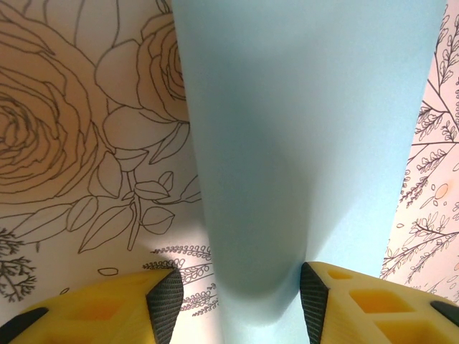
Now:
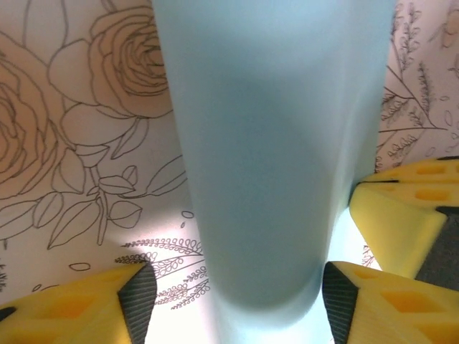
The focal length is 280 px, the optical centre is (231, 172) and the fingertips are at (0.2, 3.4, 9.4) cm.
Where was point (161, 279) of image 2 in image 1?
[186, 285]
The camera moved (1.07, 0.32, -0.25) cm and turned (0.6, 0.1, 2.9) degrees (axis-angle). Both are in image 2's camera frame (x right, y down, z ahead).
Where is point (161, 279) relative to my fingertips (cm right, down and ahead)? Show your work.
Same point in image 1: (186, 285)
Lens distortion: small
With the camera's turn undone = (186, 285) rotated by (-0.6, -0.1, -2.9) degrees = (191, 291)
Shift in x = 191 - 161 = 30 px
Pixels from centre = 191 - 231 = -40 px
Depth = (focal length * move right - pixels from centre * move ahead) / shift = (280 * 1.07 - (-40) * (-0.25)) / 30 = (299.6 - 10) / 30 = 289.6 / 30 = 9.7 cm
Right of the camera = (x - centre x) * depth / focal length = (161 - 231) * 9.7 / 280 = -2.4 cm
Down from the camera = (y - centre y) * depth / focal length = (279 - 172) * 9.7 / 280 = 3.7 cm
Offset = (right, down, depth) - fingertips = (-2.4, 3.7, 9.7) - (0.2, 3.4, 9.4) = (-2.6, 0.3, 0.3) cm
Is that point where the fingertips would close? maybe
